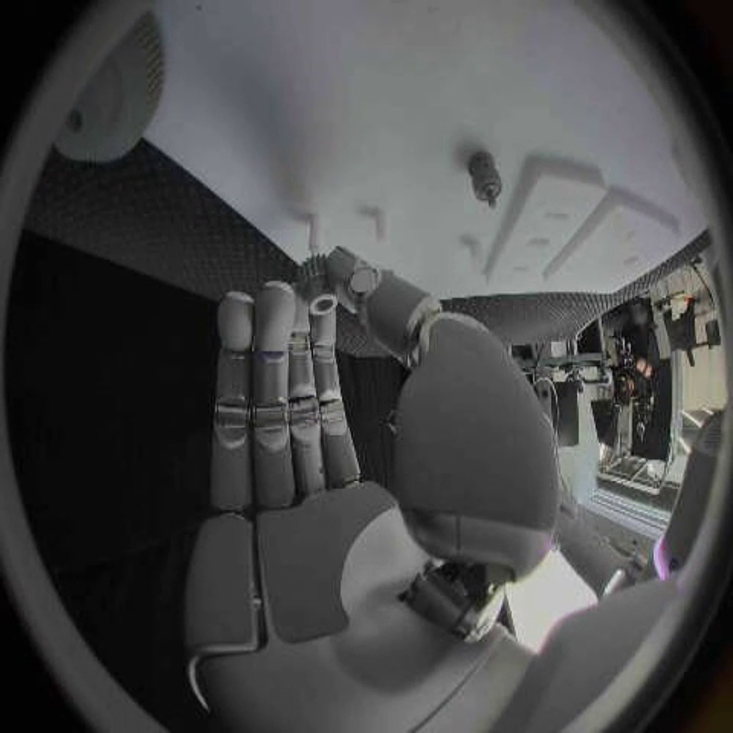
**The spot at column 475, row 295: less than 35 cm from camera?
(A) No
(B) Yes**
(B) Yes

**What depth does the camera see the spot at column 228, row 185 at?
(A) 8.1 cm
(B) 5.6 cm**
(A) 8.1 cm

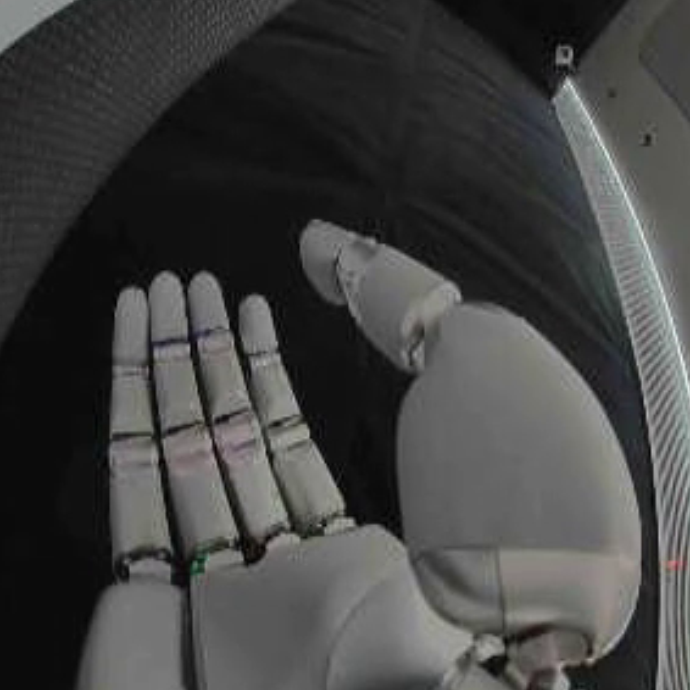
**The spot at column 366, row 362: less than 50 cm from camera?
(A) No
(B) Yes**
(A) No

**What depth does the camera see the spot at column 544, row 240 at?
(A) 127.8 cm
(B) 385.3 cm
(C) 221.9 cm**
(A) 127.8 cm

